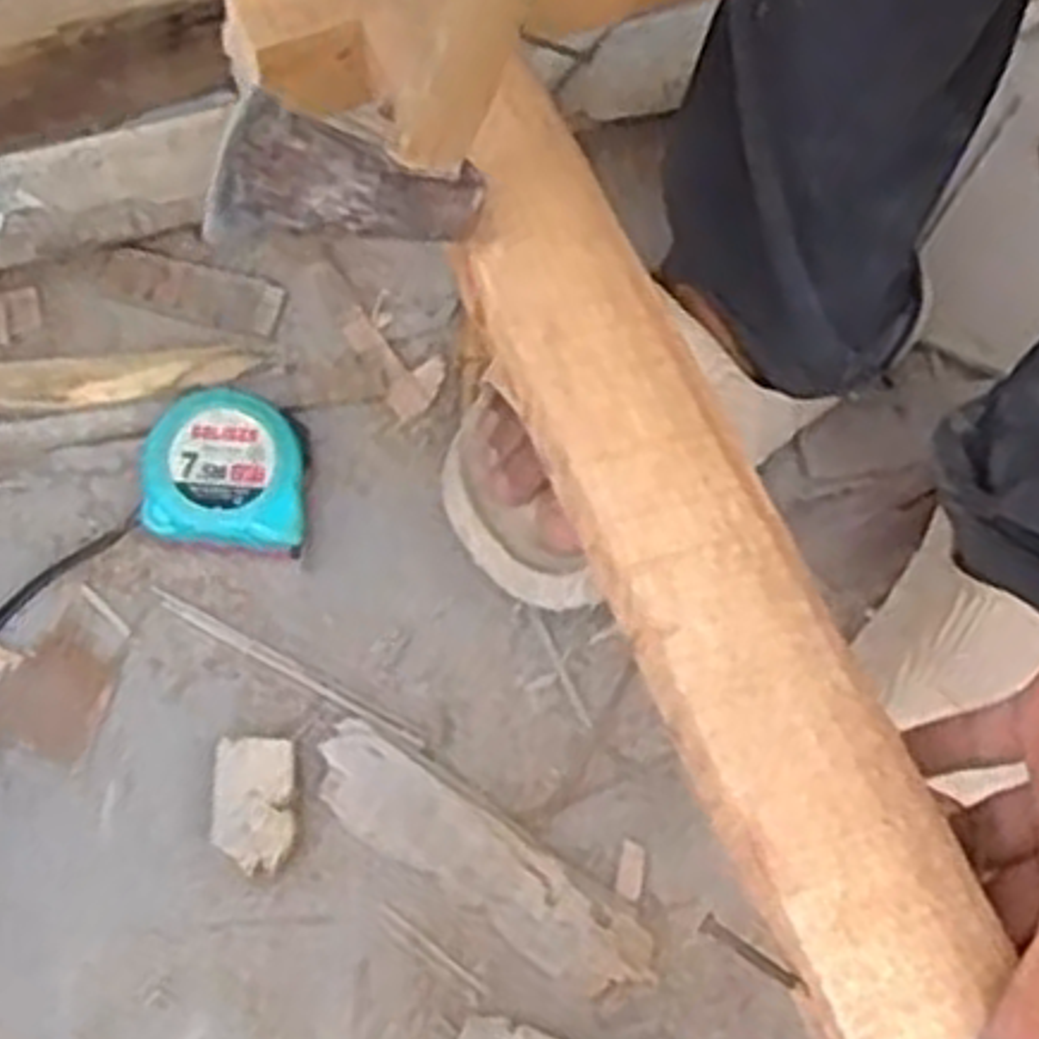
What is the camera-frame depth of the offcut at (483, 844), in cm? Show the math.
Edges: (318, 751), (650, 981)
Physical size across the view ≈ 17.9 cm
Apparent size = √((650 - 318)² + (981 - 751)²) = 404 px
Focal length ≈ 1520 px
Depth = focal length × physical size / apparent size = 1520 × 17.9 / 404 = 67.3 cm
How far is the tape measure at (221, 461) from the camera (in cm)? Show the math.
Edges: (138, 468), (307, 468)
Physical size across the view ≈ 8.3 cm
Apparent size = 307 - 138 = 169 px
Depth = focal length × physical size / apparent size = 1520 × 8.3 / 169 = 74.7 cm
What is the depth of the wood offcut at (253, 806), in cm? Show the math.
Edges: (255, 736), (255, 877)
Physical size across the view ≈ 6.3 cm
Apparent size = 877 - 736 = 141 px
Depth = focal length × physical size / apparent size = 1520 × 6.3 / 141 = 67.9 cm
